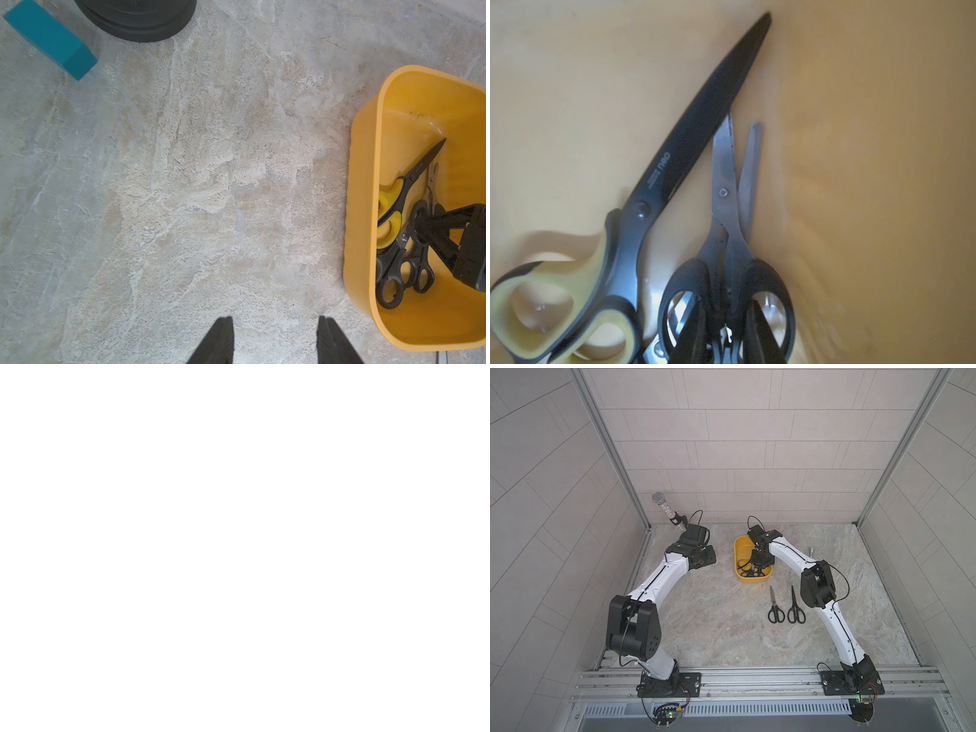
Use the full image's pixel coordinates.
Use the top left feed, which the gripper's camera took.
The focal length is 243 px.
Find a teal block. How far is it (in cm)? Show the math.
Pixel: (50, 38)
Endpoints: (40, 51), (62, 24)
Span in pixels = √((62 − 40)² + (51 − 24)²) = 35 px
Physical span ≈ 2.5 cm
Distance = focal length × physical span ÷ span in pixels = 243 × 2.5 ÷ 35 = 17.4 cm
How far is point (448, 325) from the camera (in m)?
0.246
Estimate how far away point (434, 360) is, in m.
0.283
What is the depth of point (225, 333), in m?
0.081
